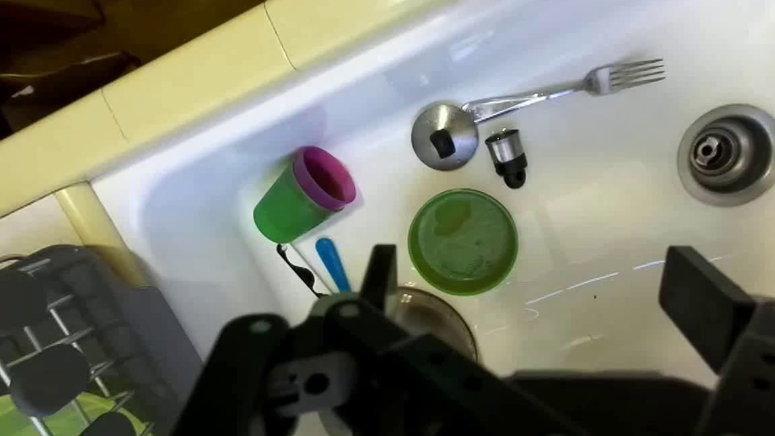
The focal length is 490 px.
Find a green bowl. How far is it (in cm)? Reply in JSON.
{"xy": [463, 241], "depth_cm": 55.5}
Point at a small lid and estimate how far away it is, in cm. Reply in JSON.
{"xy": [444, 137], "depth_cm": 54.0}
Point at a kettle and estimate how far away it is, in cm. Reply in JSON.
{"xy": [442, 319], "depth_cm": 55.7}
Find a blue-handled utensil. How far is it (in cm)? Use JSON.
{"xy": [332, 263], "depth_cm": 60.3}
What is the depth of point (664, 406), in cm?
8.8
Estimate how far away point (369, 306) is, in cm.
11.7
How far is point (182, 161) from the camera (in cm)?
44.5
